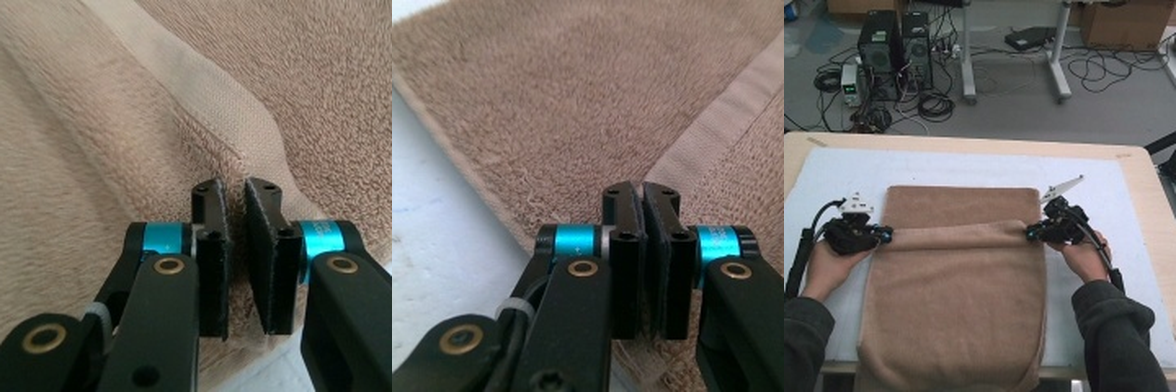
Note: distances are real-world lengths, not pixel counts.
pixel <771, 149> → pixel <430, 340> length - 13cm
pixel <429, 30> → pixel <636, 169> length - 11cm
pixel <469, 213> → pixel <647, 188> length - 7cm
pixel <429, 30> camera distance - 16cm
